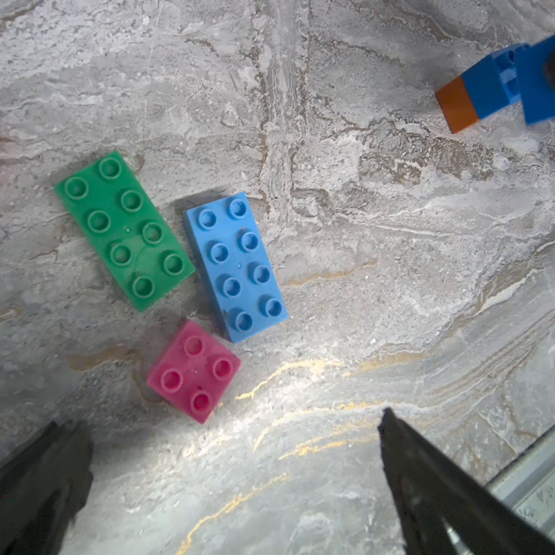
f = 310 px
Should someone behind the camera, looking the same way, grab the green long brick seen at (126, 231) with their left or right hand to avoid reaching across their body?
left

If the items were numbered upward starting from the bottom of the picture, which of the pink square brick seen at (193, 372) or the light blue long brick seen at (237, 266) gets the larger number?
the light blue long brick

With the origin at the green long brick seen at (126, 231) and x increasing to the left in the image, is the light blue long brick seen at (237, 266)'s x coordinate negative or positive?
negative

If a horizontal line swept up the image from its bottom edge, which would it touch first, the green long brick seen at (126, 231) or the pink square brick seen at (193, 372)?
the pink square brick

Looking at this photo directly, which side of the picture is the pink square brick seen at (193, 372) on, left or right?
left

